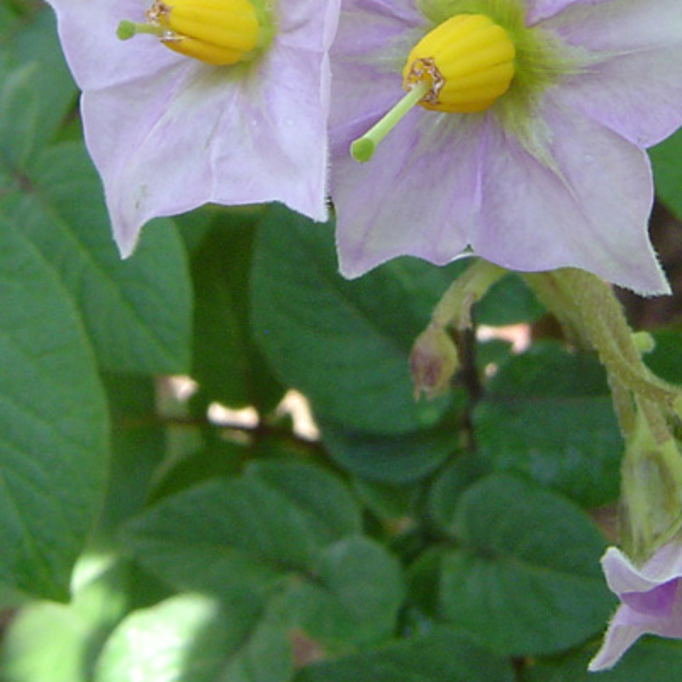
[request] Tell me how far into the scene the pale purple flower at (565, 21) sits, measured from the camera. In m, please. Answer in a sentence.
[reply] In this image, the depth of the pale purple flower at (565, 21) is roughly 0.119 meters.
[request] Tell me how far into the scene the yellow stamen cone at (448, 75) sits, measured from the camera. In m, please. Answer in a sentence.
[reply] In this image, the depth of the yellow stamen cone at (448, 75) is roughly 0.118 meters.
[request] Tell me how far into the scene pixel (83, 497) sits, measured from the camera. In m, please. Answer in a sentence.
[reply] In this image, the depth of pixel (83, 497) is roughly 0.133 meters.
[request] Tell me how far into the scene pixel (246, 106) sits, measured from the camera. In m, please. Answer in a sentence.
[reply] In this image, the depth of pixel (246, 106) is roughly 0.124 meters.
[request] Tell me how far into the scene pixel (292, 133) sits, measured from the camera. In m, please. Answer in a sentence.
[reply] In this image, the depth of pixel (292, 133) is roughly 0.119 meters.
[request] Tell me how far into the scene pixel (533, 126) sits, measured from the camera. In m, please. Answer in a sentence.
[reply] In this image, the depth of pixel (533, 126) is roughly 0.121 meters.
